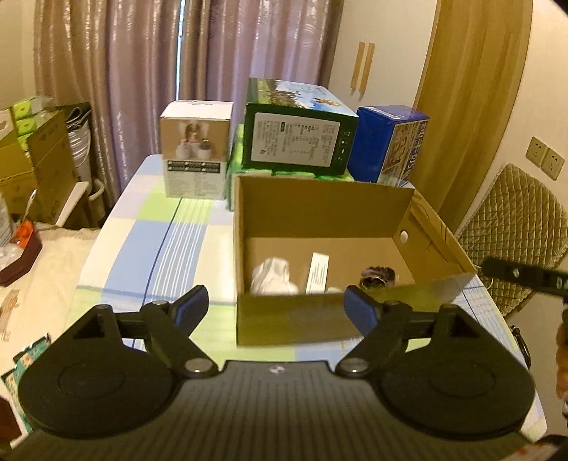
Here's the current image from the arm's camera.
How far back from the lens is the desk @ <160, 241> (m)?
0.441 m
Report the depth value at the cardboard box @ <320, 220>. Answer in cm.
47.1 cm
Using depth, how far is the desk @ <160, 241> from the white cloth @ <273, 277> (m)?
0.230 m
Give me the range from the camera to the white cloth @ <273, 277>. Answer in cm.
34.3 cm
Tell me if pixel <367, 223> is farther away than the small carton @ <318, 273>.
Yes
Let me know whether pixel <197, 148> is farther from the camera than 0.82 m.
No
